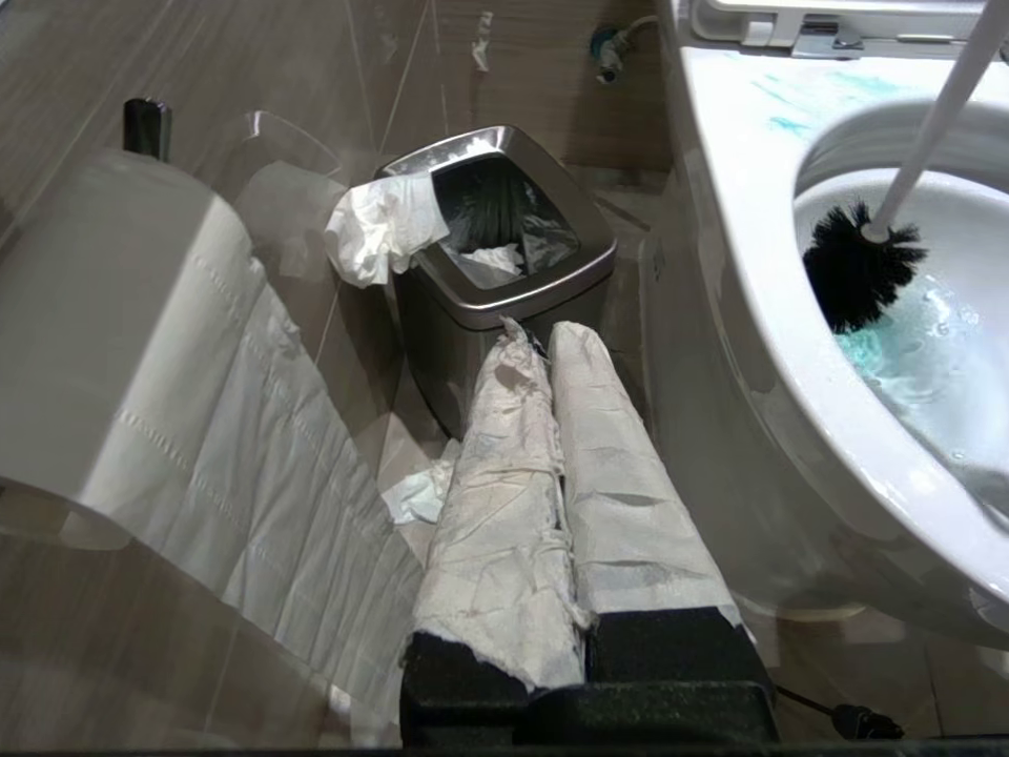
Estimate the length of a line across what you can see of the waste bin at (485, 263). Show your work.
Actual size ≈ 22.0 cm
Endpoints: (400, 315), (592, 200)
Apparent size = √((592 - 400)² + (315 - 200)²) = 224 px
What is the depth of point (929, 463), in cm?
36.1
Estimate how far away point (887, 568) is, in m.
0.374
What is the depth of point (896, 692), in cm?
66.1
